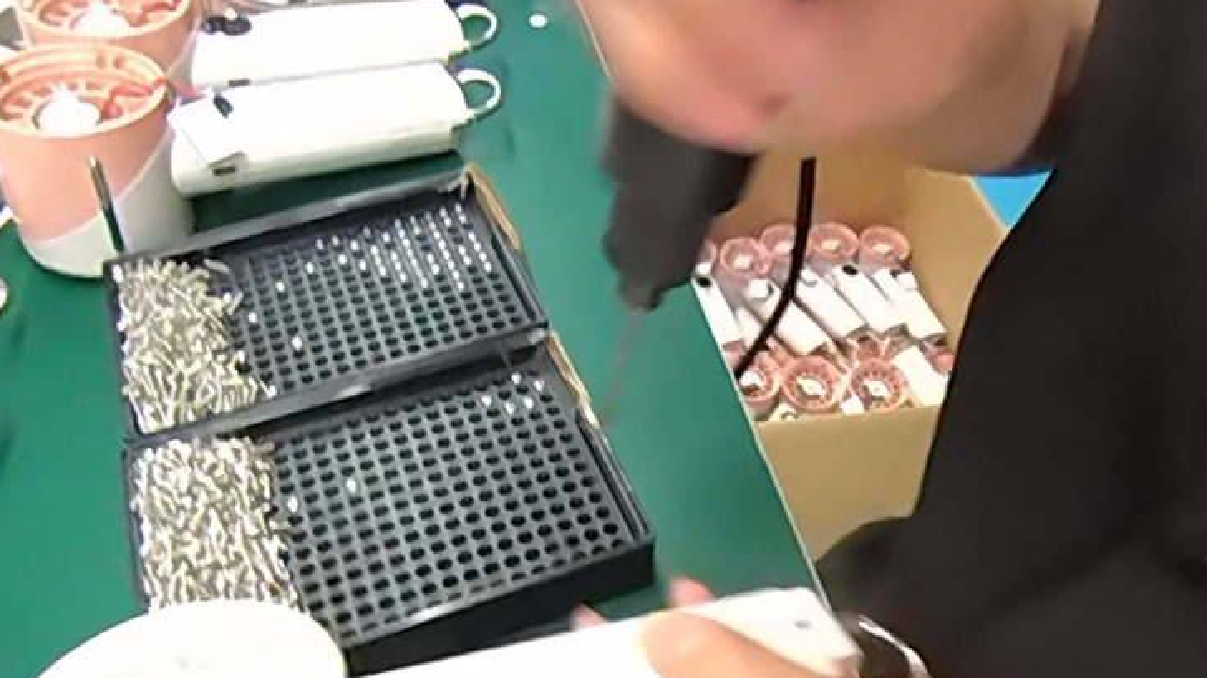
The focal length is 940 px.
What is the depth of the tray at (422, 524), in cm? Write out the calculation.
Edges: (141, 599), (622, 470)
Real span ≈ 14.6 cm
Span in pixels = √((622 - 141)² + (599 - 470)²) = 498 px
Depth = focal length · real span / span in pixels = 940 · 14.6 / 498 = 27.6 cm
